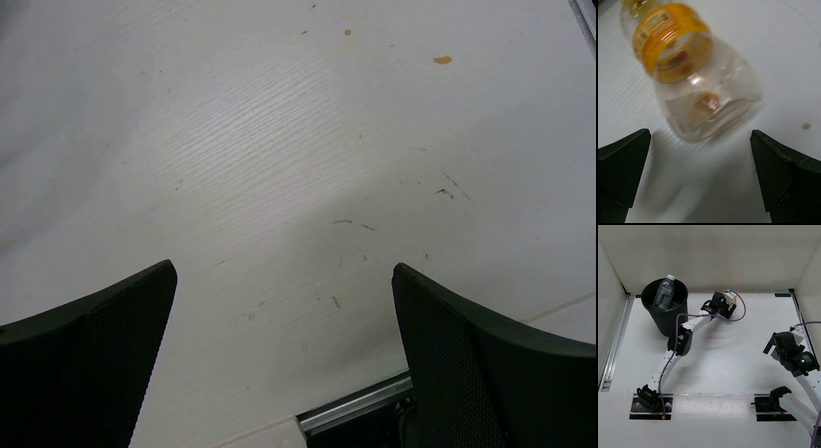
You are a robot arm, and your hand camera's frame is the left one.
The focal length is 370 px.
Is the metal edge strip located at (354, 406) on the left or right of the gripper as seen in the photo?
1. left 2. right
2
